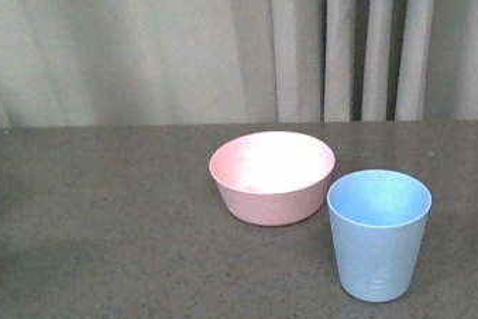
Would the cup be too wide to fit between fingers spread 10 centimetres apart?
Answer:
no
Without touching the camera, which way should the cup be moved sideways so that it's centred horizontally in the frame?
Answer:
left
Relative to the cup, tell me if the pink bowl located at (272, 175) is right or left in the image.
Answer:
left
